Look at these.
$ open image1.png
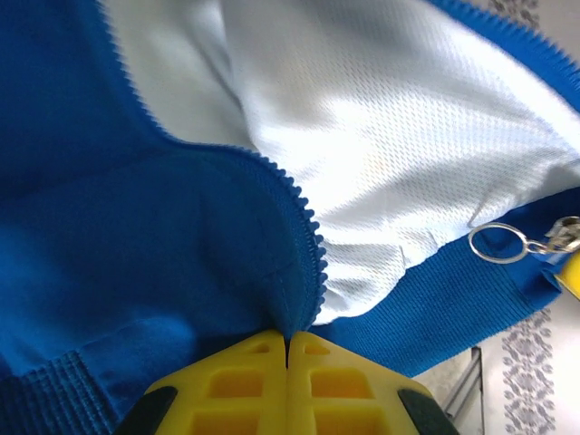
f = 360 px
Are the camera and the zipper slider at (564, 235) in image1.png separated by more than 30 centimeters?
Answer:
No
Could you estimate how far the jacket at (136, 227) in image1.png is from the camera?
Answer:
9.5 centimeters
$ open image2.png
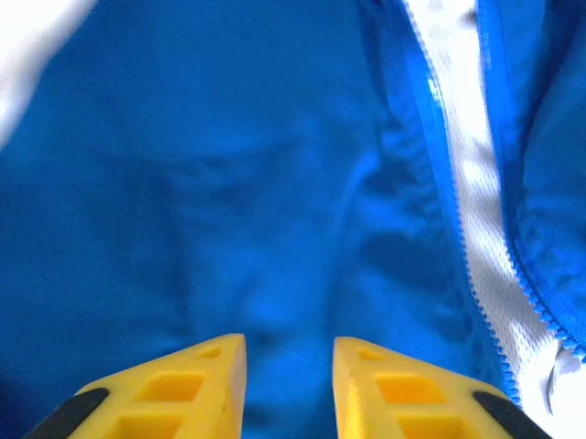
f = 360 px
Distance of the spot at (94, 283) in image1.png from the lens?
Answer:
9.4 centimeters
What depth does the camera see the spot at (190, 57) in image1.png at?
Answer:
15.7 centimeters
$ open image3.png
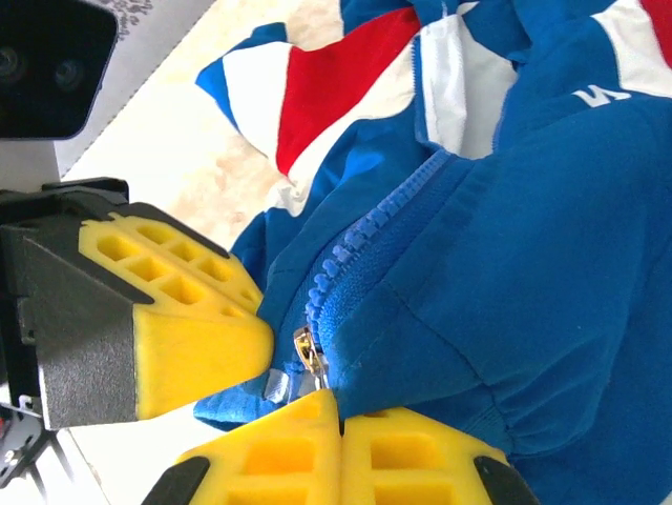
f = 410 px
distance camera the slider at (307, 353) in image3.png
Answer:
10.0 centimeters
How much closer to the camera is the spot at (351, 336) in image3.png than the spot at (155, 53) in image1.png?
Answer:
6.5 centimeters
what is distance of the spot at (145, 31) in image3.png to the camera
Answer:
69.3 centimeters
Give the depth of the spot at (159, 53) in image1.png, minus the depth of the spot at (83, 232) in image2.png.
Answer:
2.7 centimeters
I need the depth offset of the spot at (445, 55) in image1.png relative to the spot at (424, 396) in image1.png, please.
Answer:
6.1 centimeters
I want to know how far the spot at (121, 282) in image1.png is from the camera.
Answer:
9.4 centimeters
